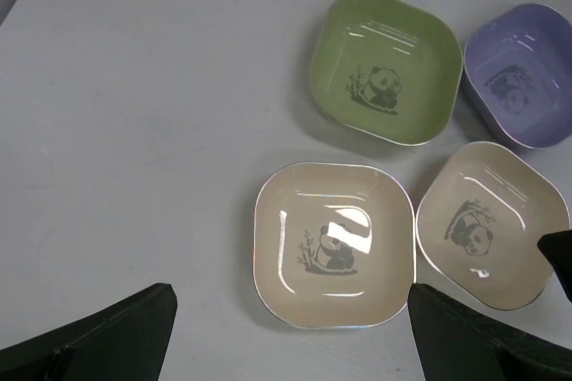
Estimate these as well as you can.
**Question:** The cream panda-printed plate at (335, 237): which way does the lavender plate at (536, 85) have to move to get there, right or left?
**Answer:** Left

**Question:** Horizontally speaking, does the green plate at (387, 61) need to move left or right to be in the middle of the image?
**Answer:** Left

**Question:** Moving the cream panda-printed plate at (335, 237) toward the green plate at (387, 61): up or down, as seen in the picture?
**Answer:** Up

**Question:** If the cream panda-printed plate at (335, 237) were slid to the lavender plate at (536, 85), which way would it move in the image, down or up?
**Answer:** Up

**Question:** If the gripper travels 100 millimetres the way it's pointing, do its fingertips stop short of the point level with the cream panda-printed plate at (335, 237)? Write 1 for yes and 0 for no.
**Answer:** 1

